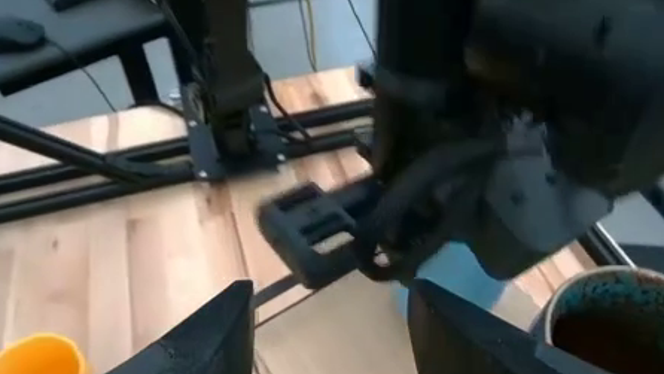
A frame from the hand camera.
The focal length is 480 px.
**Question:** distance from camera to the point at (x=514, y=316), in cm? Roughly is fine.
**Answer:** Estimated at 37 cm.

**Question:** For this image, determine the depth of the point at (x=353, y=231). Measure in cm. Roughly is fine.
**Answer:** Estimated at 22 cm.

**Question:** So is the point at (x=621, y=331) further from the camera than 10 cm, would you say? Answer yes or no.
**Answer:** Yes.

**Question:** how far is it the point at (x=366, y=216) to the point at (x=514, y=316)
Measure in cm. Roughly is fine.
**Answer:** Roughly 20 cm.

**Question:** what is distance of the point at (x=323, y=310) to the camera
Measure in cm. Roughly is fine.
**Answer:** It's 37 cm away.

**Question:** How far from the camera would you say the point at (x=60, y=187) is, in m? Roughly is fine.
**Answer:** Looks like 0.64 m.

